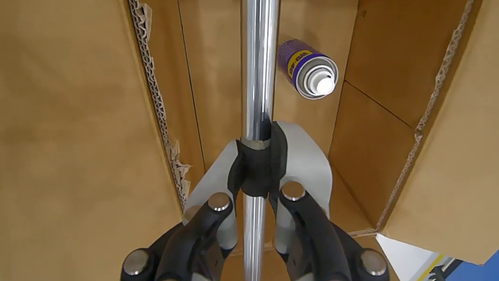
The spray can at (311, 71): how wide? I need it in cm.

4.2

